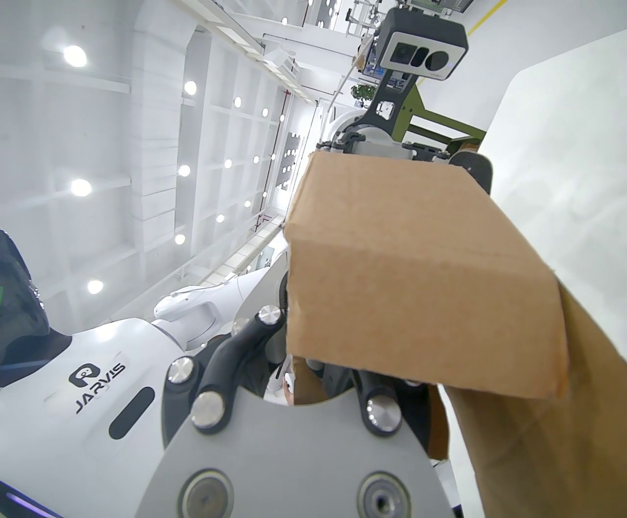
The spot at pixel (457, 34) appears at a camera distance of 0.16 meters.
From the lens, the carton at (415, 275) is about 0.06 meters away.
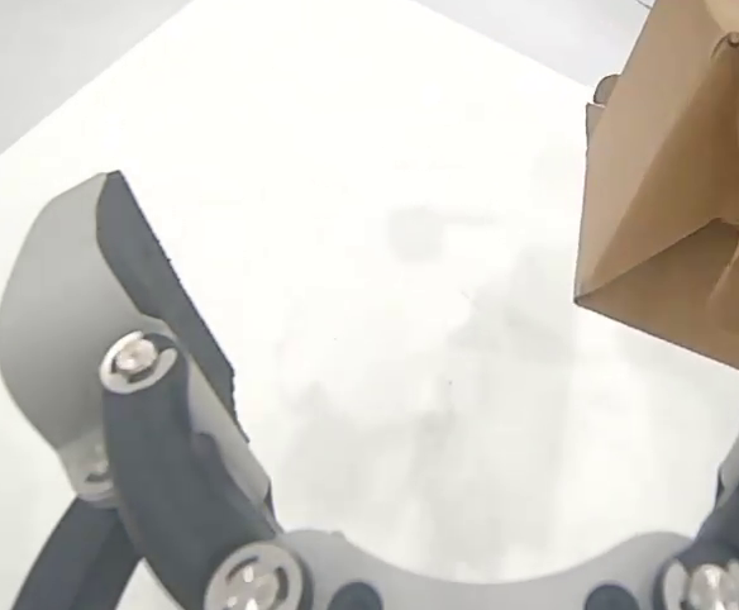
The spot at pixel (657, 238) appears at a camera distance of 0.14 meters.
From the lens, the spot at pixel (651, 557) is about 0.06 meters away.
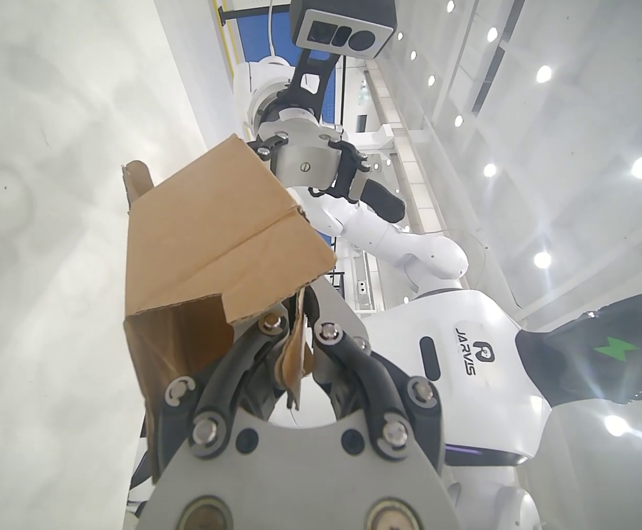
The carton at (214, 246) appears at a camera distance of 0.09 meters.
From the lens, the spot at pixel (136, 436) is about 0.32 meters away.
